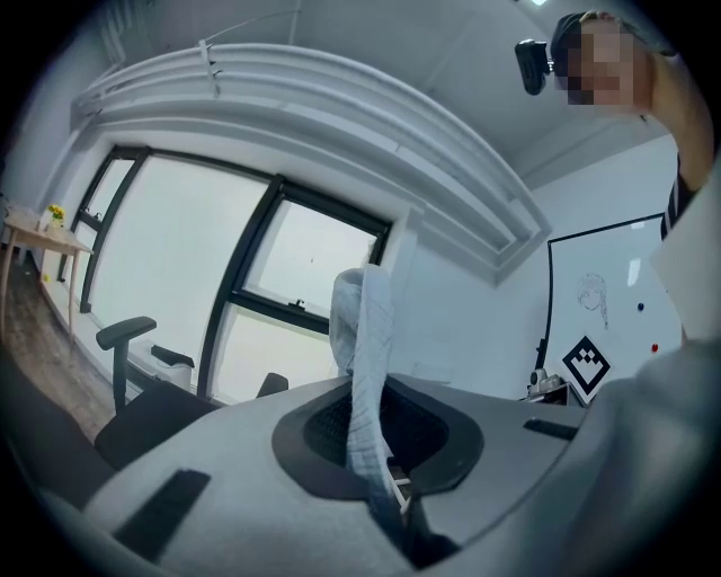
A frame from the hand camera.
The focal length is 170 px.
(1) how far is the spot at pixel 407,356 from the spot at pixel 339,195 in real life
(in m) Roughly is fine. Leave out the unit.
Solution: 1.18
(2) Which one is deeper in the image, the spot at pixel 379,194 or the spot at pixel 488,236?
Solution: spot at pixel 488,236
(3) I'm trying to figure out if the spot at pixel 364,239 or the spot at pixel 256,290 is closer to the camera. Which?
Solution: spot at pixel 256,290
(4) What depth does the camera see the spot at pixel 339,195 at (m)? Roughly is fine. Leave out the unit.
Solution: 1.13
